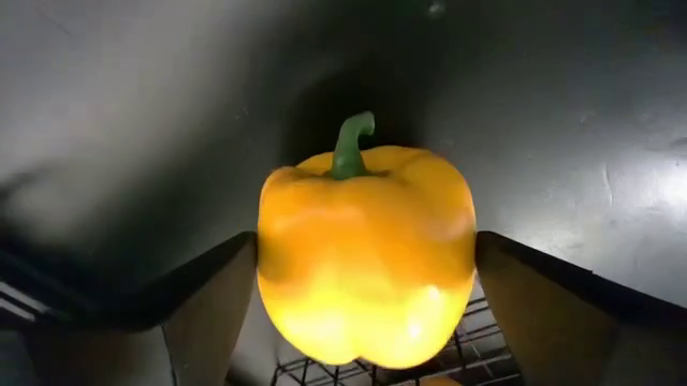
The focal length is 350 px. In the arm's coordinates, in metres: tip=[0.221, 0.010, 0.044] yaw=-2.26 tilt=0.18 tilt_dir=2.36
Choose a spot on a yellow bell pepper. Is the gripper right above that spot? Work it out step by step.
Yellow bell pepper: pixel (365, 257)
Going straight down, the gripper lands at: (376, 252)
Gap right in the image ≈ -0.004 m
Gap up in the image ≈ 0.008 m
Image right, in the arm's axes = (cos(yaw), sin(yaw)) = (cos(-2.26), sin(-2.26)) = (-0.636, -0.772)
Image up, in the arm's axes = (-sin(yaw), cos(yaw)) = (0.772, -0.636)
Move = gap right * image right + gap up * image up = -0.004 * (-0.636, -0.772) + 0.008 * (0.772, -0.636) = (0.009, -0.002) m
New position = tip + move = (0.221, 0.010) + (0.009, -0.002) = (0.230, 0.008) m
Distance to move = sqrt(0.009^2 + (-0.002)^2) = 0.009 m
Lined up (within 0.02 m)? 0.009 < 0.02, so yes
